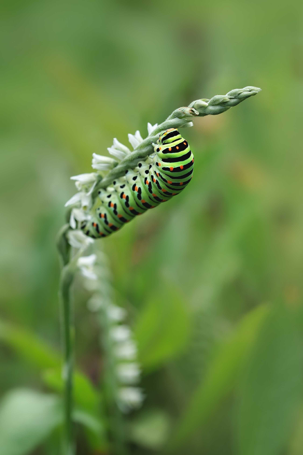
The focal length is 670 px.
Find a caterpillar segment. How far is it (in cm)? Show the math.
Position in the image: (143, 186)
Opposite edges: (86, 234), (189, 147)
Size in pixels = sqrt((189 - 86)^2 + (234 - 147)^2) = 135 px
Physical size ≈ 3.0 cm
Depth = focal length * physical size / size in pixels = 670 * 3.0 / 135 = 14.9 cm
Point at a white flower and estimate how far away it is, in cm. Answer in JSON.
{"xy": [129, 398], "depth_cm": 20.6}
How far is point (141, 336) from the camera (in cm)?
20.7
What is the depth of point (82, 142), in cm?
24.4
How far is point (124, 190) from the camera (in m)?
0.15
